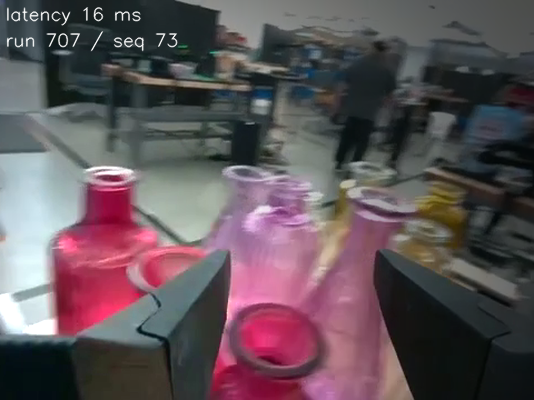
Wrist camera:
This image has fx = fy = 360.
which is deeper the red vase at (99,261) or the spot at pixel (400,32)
the spot at pixel (400,32)
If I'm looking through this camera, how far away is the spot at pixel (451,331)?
0.2 feet
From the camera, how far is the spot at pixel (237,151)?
12.3 feet
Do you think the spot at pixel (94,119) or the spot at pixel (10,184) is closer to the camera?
the spot at pixel (10,184)
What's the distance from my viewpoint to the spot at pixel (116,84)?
11.6 feet
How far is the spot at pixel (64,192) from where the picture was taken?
8.7 feet
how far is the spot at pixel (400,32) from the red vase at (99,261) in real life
17.7 feet
